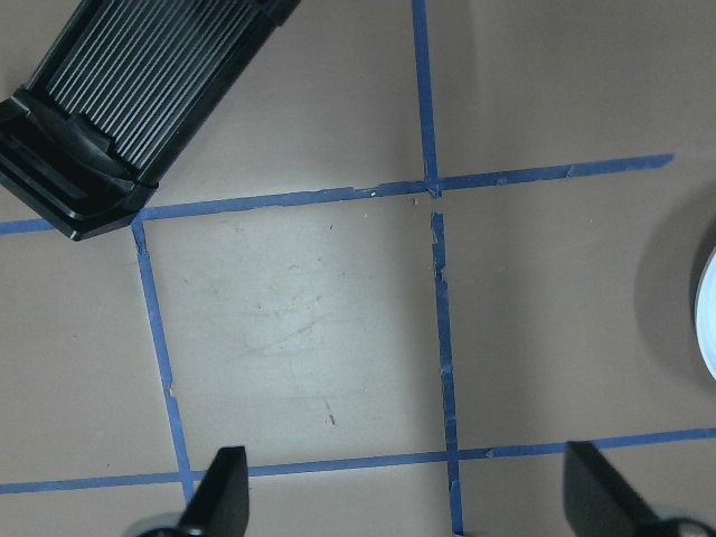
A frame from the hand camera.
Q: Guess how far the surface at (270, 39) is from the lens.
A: Around 38.0 cm.
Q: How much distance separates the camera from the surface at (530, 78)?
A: I'd estimate 38.4 cm.
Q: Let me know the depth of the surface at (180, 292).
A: It's about 42.6 cm away.
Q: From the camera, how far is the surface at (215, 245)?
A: Looks like 41.7 cm.
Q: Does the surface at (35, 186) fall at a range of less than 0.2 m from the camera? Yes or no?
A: No
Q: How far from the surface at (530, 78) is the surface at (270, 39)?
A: I get 19.4 cm.
